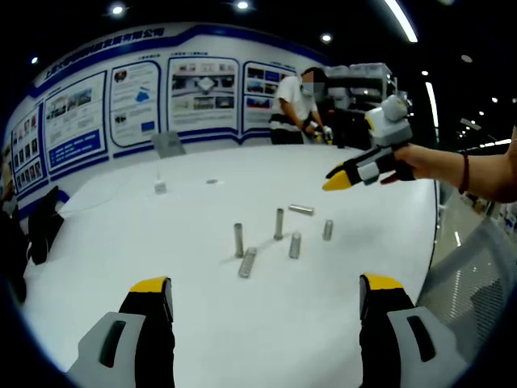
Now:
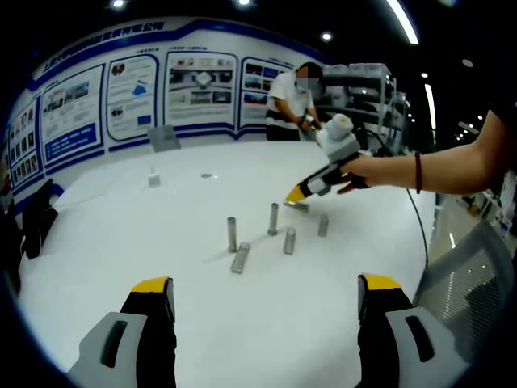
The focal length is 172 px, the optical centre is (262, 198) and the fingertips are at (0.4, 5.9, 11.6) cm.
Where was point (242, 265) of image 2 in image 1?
[249, 269]
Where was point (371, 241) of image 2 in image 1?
[375, 242]
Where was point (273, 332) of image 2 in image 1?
[278, 334]
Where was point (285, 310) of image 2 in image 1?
[291, 313]
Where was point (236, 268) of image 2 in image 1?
[243, 273]
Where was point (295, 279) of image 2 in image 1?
[300, 282]
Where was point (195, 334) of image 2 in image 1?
[201, 336]
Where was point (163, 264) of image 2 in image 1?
[170, 269]
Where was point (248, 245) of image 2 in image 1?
[254, 250]
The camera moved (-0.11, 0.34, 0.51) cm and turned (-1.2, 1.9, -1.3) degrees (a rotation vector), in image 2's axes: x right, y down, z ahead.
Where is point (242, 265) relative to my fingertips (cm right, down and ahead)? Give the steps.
Same point in image 1: (249, 269)
Lens distortion: small
With the camera's turn undone = (249, 269) rotated by (1.2, -1.9, 1.3) degrees = (242, 265)
Disparity in x = 242 − 242 = 0 px, too small to triangulate
Depth ≈ 22.2 cm
Right of the camera ≈ -2.8 cm
Down from the camera ≈ 9.2 cm
From the fingertips = (right, down, depth) − fingertips = (-2.8, 9.2, 22.2) − (0.4, 5.9, 11.6) = (-3.2, 3.3, 10.6) cm
Between the fingers? no
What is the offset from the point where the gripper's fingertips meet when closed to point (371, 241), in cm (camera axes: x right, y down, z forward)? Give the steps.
Same point in image 1: (375, 242)
Lens distortion: too large to triangulate
Depth ≈ 27.8 cm
Right of the camera ≈ 21.1 cm
Down from the camera ≈ 8.3 cm
From the fingertips = (right, down, depth) − fingertips = (21.1, 8.3, 27.8) − (0.4, 5.9, 11.6) = (20.7, 2.4, 16.2) cm
Between the fingers? no
